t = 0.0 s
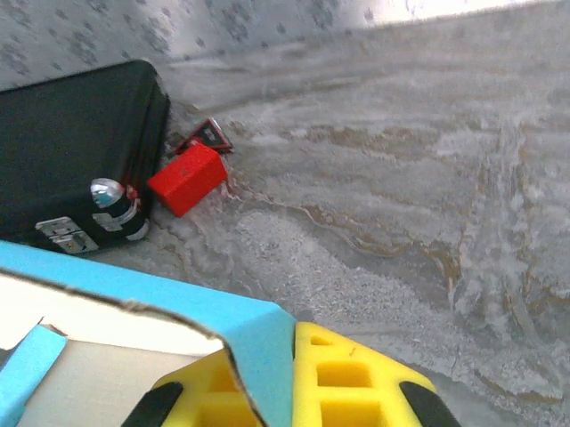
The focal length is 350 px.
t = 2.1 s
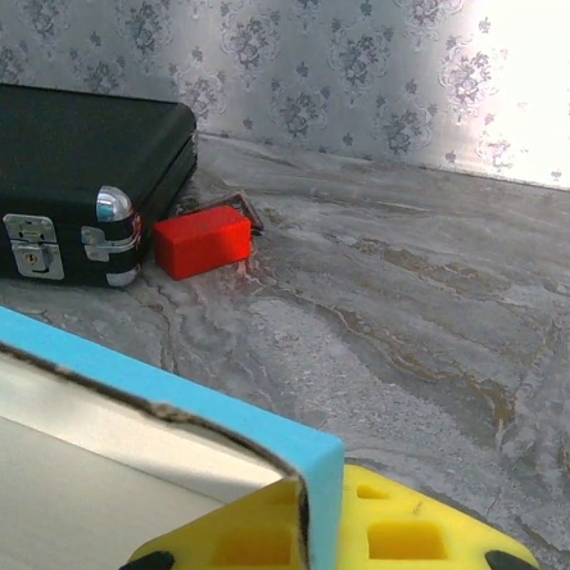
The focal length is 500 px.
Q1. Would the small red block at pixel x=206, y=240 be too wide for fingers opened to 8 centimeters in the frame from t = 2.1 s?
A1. No

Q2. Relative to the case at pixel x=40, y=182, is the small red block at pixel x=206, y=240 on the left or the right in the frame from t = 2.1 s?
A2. Right

